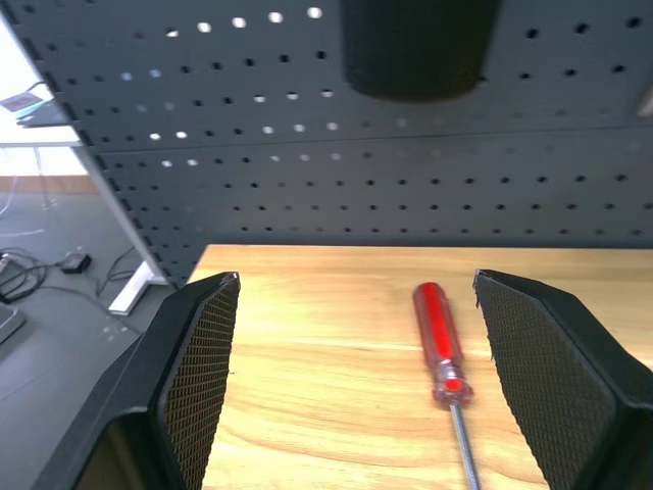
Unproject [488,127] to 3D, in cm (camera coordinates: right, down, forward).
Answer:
(10.7, -8.0, 26.5)

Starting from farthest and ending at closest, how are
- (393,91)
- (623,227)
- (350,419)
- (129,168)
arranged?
(129,168) > (623,227) > (350,419) > (393,91)

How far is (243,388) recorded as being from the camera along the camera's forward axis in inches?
10.94

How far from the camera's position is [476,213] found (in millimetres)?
319

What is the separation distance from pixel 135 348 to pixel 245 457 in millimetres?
208

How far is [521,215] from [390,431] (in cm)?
18.9

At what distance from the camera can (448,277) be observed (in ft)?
1.03

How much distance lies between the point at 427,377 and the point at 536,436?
0.626ft

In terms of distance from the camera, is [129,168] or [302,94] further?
[129,168]

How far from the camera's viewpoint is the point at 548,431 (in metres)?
0.07

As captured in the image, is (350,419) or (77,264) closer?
(350,419)

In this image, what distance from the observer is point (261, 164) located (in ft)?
1.09

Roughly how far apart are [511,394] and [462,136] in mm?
223

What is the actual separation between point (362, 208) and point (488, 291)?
0.25 meters

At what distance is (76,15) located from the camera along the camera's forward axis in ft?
0.92

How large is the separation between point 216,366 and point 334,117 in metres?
0.24

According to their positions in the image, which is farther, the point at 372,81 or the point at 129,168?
the point at 129,168

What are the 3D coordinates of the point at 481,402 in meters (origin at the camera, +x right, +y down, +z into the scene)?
(0.093, 0.094, 0.241)

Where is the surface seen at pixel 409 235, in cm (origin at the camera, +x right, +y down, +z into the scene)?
(7.2, -1.0, 35.1)

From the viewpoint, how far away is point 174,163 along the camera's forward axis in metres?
0.36

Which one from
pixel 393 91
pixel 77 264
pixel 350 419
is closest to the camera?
pixel 393 91

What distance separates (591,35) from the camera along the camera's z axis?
0.704ft

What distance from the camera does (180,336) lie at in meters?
0.07
